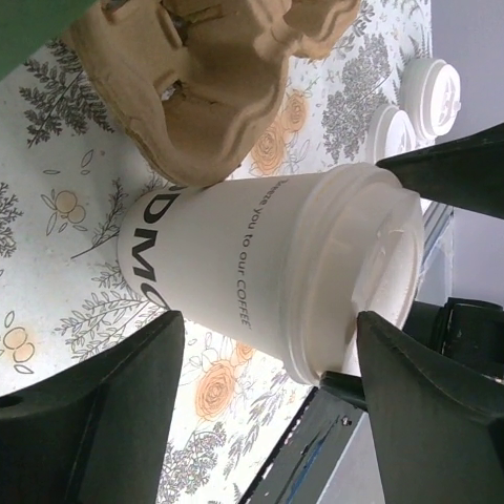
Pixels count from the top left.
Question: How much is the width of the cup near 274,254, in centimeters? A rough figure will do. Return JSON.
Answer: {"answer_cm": 8}

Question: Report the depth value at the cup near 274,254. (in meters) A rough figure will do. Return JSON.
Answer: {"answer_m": 0.16}

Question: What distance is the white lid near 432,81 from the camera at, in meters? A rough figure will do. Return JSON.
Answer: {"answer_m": 0.49}

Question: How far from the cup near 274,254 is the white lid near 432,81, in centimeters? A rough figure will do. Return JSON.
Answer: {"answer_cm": 42}

